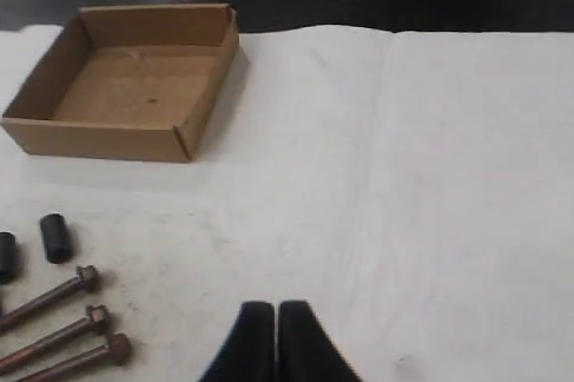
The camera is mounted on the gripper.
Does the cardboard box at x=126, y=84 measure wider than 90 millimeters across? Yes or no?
yes

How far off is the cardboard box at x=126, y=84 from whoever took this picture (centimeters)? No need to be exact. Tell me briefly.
The cardboard box at x=126, y=84 has a depth from the camera of 53 centimeters.

